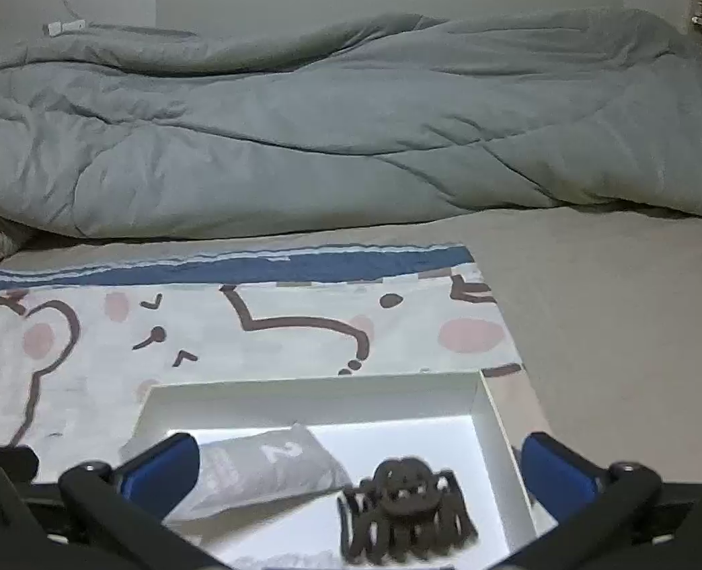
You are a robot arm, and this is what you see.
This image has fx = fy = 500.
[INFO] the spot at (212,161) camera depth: 68.1 cm
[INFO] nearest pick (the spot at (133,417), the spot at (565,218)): the spot at (133,417)
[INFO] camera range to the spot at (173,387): 37.4 cm
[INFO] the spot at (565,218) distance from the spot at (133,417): 65.3 cm
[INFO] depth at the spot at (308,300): 52.0 cm
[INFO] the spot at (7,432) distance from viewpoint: 38.2 cm
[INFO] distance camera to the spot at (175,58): 83.9 cm
